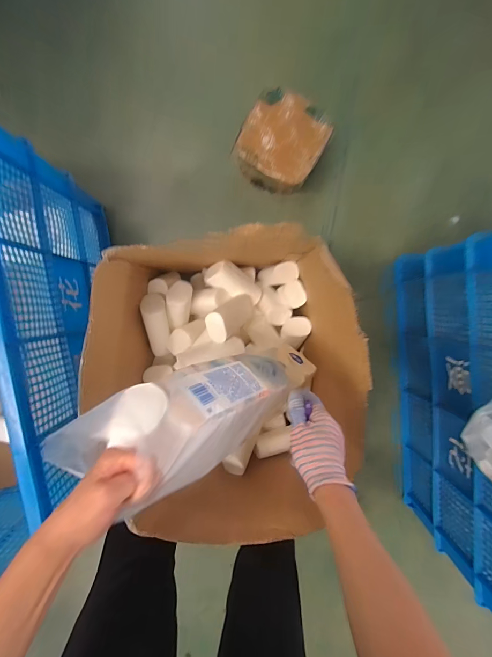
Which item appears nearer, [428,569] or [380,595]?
[380,595]

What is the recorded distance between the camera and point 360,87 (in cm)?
89.2

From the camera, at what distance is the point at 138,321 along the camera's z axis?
700 millimetres

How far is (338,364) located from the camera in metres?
0.621

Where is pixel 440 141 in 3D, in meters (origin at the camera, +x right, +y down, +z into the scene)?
(0.541, -0.518, 0.915)

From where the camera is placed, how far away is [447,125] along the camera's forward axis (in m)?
0.904

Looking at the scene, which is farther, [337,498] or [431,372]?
[431,372]

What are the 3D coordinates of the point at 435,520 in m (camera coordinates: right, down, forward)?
(0.480, 0.485, 0.835)

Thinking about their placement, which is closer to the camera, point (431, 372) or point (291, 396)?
point (291, 396)

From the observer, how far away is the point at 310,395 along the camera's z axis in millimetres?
467

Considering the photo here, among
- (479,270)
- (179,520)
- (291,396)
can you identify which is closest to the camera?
(291,396)

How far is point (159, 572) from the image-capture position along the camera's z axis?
1.798 ft

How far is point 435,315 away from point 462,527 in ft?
1.575

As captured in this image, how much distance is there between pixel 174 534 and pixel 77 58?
3.741ft

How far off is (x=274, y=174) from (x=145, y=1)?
0.551 m

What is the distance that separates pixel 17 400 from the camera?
19.43 inches

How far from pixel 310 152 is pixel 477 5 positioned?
22.44 inches

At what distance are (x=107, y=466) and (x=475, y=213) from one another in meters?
1.150

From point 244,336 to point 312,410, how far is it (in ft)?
1.362

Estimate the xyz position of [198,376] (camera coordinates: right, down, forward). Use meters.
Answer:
(-0.065, 0.065, 0.451)

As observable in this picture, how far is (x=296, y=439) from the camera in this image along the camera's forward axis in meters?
0.419

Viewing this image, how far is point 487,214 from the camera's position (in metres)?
0.978

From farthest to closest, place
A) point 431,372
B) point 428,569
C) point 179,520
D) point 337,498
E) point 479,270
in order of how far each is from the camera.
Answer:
point 428,569, point 431,372, point 479,270, point 179,520, point 337,498
